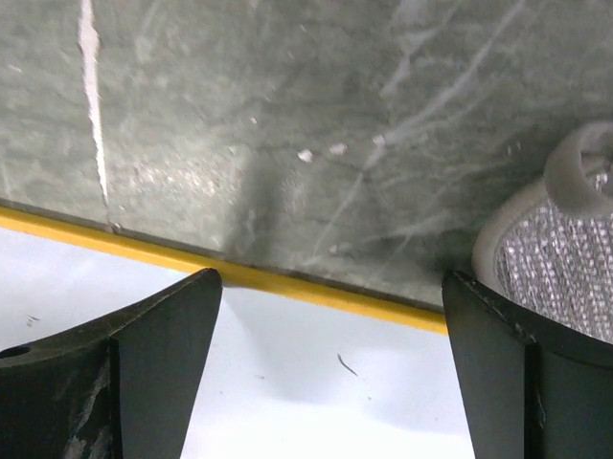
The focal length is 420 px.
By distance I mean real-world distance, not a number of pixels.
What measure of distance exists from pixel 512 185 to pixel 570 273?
0.111 ft

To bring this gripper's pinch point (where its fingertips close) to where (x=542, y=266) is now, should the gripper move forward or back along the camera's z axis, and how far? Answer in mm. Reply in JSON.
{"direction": "back", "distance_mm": 23}

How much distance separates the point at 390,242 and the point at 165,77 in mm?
89

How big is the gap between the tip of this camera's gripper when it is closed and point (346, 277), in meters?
0.007

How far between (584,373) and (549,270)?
0.260 ft

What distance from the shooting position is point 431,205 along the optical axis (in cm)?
13.5

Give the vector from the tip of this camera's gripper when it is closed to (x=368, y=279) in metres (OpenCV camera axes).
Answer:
(0.013, 0.001, 0.004)

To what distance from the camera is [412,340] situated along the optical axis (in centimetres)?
16.2

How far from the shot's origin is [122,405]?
89 millimetres

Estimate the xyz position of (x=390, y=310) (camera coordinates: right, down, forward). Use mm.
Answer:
(32, 31, 155)

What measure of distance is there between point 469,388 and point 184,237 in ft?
0.36

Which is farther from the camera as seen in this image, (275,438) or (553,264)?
(275,438)

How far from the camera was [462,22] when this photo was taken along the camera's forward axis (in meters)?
0.11

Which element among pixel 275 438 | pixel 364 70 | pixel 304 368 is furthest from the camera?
pixel 275 438

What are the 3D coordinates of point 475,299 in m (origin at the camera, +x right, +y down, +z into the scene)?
(0.045, 0.019, 0.107)

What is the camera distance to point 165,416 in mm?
109

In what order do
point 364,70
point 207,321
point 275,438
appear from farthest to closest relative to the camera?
point 275,438 > point 207,321 > point 364,70

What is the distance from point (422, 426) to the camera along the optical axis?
184 mm

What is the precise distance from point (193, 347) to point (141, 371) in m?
0.03

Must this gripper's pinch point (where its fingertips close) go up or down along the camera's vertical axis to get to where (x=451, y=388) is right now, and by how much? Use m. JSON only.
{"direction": "down", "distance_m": 0.050}

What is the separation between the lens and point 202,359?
0.13 meters

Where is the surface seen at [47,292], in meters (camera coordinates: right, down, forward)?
(-0.104, 0.025, 0.178)

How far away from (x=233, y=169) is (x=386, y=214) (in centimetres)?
5.3

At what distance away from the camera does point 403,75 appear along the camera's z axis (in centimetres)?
11.8

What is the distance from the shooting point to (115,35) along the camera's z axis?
127mm

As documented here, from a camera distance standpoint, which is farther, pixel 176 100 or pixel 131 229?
pixel 131 229
